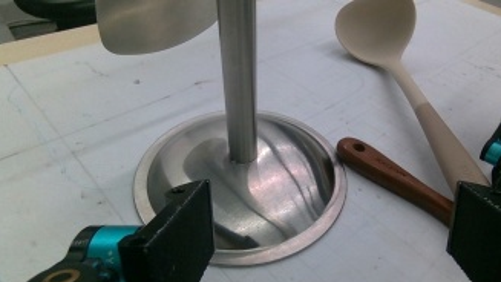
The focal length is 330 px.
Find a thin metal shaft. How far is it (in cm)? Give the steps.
Location: (238, 77)
Edges: (225, 82), (255, 81)
Size in the image = √((255 − 225)² + (82 − 81)²) = 30 px
Actual size ≈ 1.7 cm
Depth = focal length × actual size / size in the image = 330 × 1.7 / 30 = 18.7 cm
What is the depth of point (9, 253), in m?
0.19
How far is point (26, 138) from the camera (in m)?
0.25
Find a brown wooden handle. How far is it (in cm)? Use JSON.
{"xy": [360, 157], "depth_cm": 24.7}
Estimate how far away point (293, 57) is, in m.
0.36
